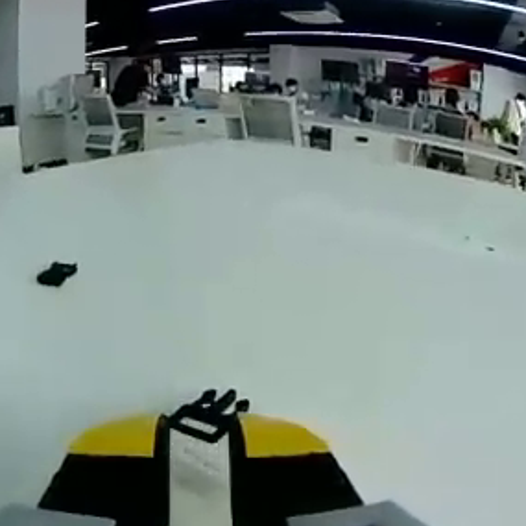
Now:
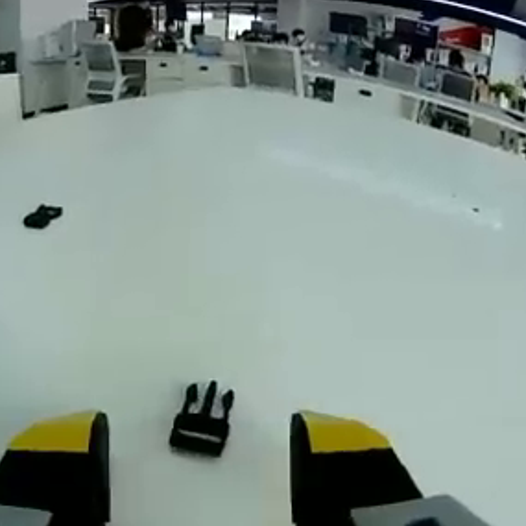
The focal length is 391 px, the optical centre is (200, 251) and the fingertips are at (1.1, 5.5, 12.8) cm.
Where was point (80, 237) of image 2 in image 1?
[93, 293]
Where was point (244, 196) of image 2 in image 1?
[254, 249]
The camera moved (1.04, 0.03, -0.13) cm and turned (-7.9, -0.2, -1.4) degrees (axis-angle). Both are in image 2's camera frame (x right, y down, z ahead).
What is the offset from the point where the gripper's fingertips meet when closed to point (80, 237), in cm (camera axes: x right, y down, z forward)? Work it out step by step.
Match in image 1: (93, 293)
Lens distortion: small
Corrected for the turn = (93, 293) rotated by (7.9, 0.2, 1.4) degrees = (95, 236)
Parallax in x = 95 - 80 = 15 px
Pixels from centre = 95 - 200 = -105 px
Depth = (focal length * move right - pixels from centre * move ahead) / parallax = (391 * 1.04 - (-105) * (-0.13)) / 15 = (406.64 - 13.65) / 15 = 392.99 / 15 = 26.2 cm
Right of the camera ~ -8.3 cm
Down from the camera ~ -1.0 cm
Offset = (right, down, depth) - fingertips = (-8.3, -1.0, 26.2) - (1.1, 5.5, 12.8) = (-9.4, -6.5, 13.4) cm
Between the fingers? no
